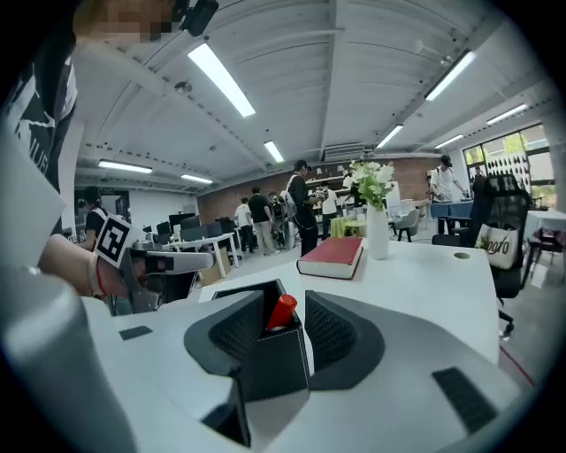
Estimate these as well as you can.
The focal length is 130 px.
Depth of the spot at (188, 177) from the viewer?
=> 3.38 m
Can you measure the spot at (188, 177) to the spot at (161, 201)?
=> 1.89 m
closer to camera: the spot at (232, 128) or the spot at (163, 167)?
=> The spot at (232, 128)
Measure the straight-line distance from the spot at (163, 167) to the spot at (261, 164).
=> 2.90 m
The spot at (256, 226) and the spot at (285, 242): which of them is farther from the lens?
=> The spot at (285, 242)
Work out how far the spot at (261, 164) is from the camera's viewpoint.
=> 4.08 m
depth from camera for the spot at (161, 201)
=> 3.93 m
